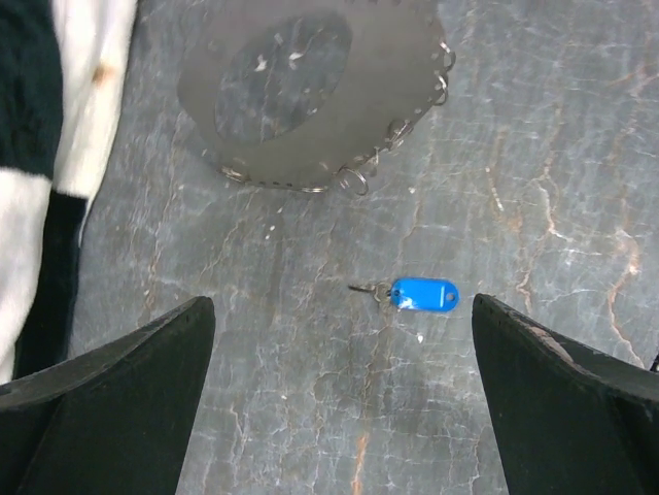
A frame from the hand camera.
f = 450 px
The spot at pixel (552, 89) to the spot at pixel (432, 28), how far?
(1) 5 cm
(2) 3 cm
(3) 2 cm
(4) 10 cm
(4) 10 cm
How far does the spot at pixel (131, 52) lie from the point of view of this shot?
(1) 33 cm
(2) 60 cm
(1) 33 cm
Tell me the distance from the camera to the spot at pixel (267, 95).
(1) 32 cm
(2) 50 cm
(1) 32 cm
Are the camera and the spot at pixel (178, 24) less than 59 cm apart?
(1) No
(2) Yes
(2) Yes
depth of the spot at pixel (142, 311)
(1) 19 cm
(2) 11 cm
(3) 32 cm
(3) 32 cm
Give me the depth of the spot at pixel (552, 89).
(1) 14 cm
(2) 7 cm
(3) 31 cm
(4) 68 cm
(3) 31 cm
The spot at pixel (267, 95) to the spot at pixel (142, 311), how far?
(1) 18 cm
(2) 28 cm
(1) 18 cm
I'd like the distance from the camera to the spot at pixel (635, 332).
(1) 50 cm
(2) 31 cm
(2) 31 cm
